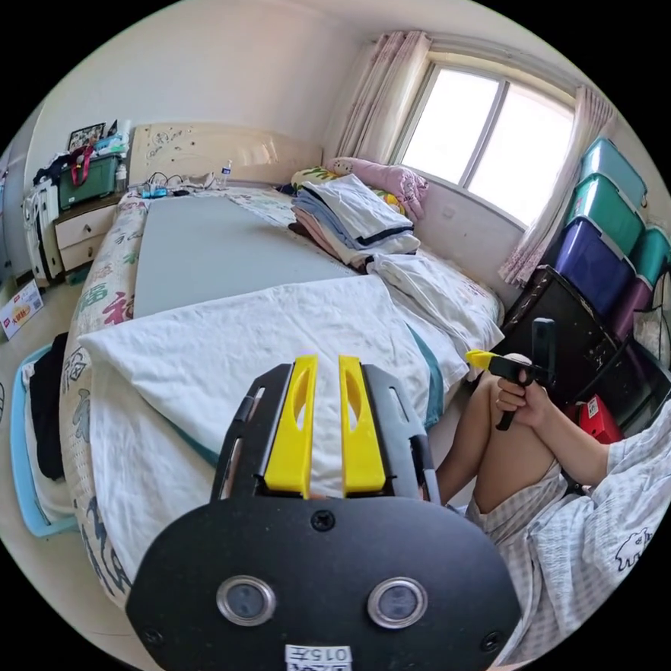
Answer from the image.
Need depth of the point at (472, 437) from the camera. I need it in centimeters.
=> 33 centimeters.
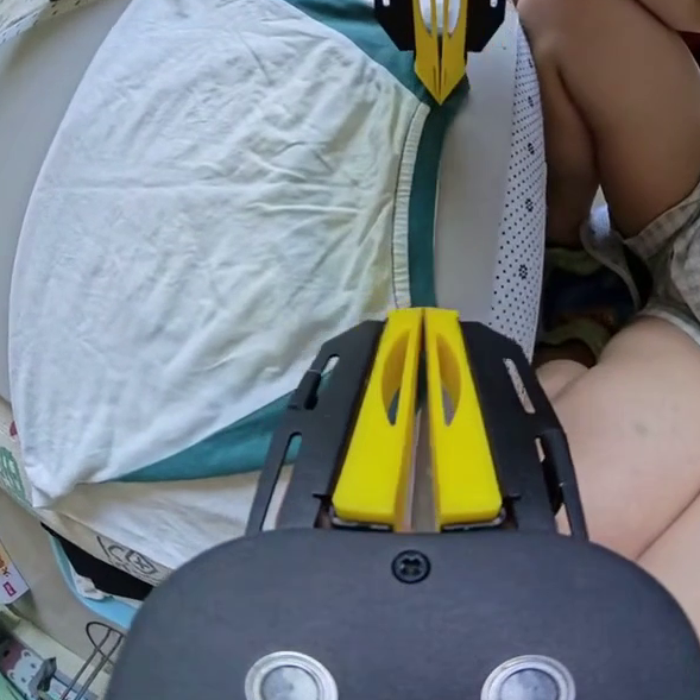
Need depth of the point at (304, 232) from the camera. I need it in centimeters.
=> 21 centimeters.
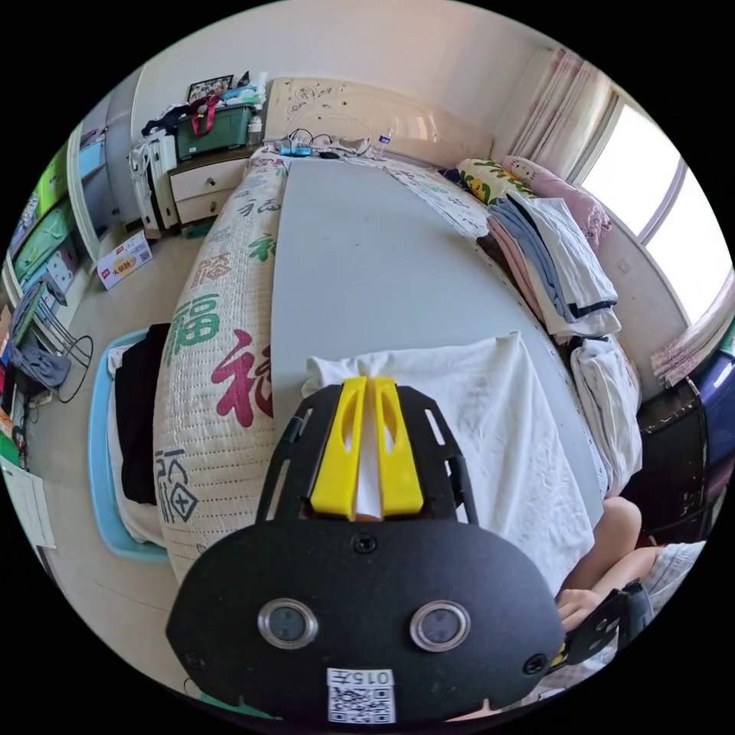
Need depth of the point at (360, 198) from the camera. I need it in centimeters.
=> 50 centimeters.
